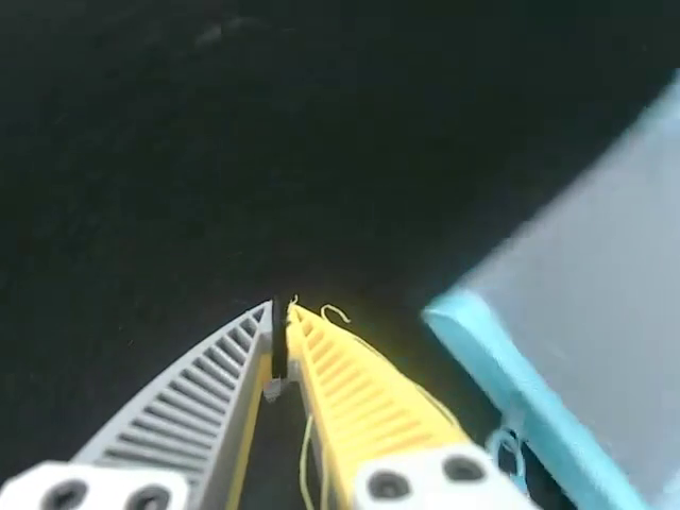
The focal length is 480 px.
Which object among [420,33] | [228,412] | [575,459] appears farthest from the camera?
[420,33]

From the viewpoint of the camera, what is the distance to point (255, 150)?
0.25 metres

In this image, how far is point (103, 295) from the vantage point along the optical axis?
211 mm

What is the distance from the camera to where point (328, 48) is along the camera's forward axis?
0.28 meters

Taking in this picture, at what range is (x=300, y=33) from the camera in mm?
286

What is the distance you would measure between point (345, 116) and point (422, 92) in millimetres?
48

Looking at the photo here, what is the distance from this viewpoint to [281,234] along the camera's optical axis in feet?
0.76

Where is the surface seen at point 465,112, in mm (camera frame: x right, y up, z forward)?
(77, 77, 272)

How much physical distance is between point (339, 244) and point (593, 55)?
20.9 centimetres

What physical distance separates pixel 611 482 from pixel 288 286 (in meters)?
0.15

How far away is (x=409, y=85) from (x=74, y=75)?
184 millimetres

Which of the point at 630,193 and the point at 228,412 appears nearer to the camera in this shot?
the point at 228,412

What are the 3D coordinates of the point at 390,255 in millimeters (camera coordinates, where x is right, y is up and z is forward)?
(30, -3, 230)

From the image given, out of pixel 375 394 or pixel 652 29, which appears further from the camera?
pixel 652 29

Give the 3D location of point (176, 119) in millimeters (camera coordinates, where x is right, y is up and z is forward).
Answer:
(-79, 68, 254)

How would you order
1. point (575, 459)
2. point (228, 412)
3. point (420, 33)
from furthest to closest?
point (420, 33) > point (575, 459) > point (228, 412)

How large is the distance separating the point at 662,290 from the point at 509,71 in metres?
0.15

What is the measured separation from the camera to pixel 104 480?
7.1 centimetres

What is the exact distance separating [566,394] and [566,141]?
13.9cm

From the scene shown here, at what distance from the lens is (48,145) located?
24.3 cm

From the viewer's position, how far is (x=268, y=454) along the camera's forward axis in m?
0.19

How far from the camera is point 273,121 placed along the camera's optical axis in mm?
258
